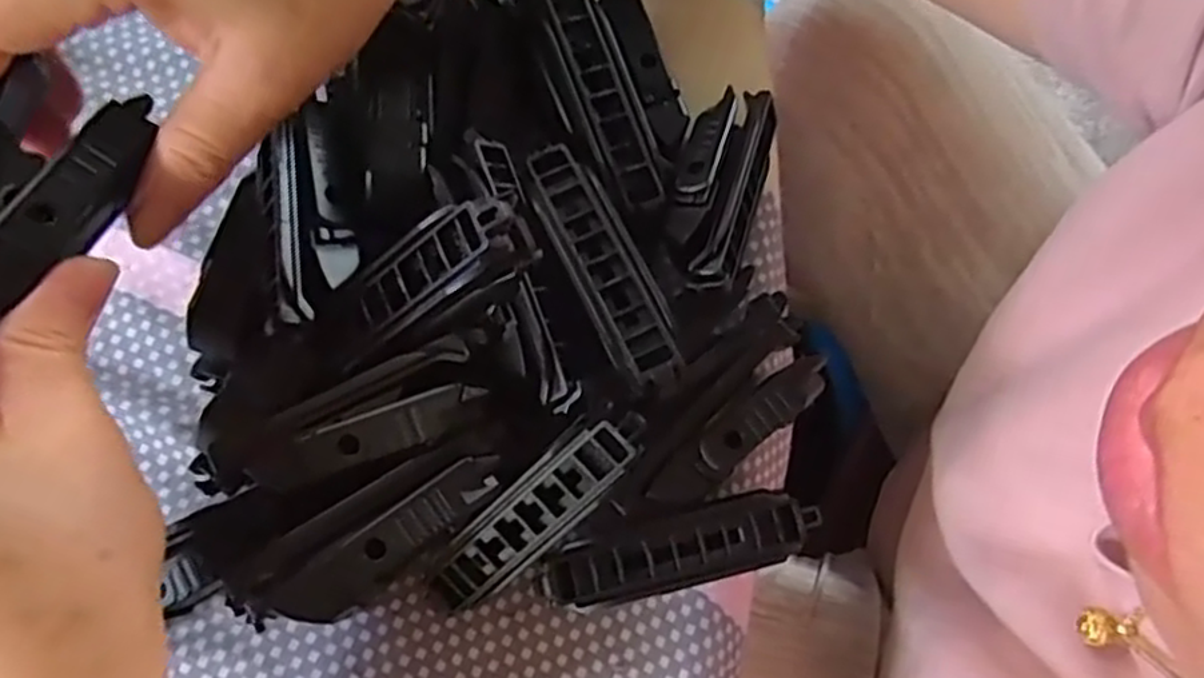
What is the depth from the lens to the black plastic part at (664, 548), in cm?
23.9
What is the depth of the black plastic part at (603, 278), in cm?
23.0
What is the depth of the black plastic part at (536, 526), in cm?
23.0
